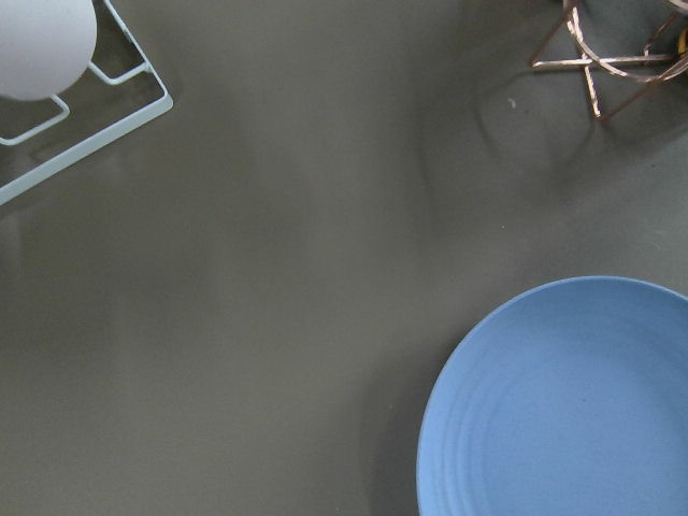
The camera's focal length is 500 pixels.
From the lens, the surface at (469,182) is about 33.0 centimeters away.
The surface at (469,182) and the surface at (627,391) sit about 16.6 centimeters from each other.
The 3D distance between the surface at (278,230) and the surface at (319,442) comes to 13.2 centimeters.
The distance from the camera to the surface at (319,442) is 29.8 centimeters.
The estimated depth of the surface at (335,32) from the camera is 34.1 centimeters.
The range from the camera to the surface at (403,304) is 31.5 centimeters.
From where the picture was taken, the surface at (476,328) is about 28.8 centimeters away.
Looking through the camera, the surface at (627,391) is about 31.4 centimeters away.
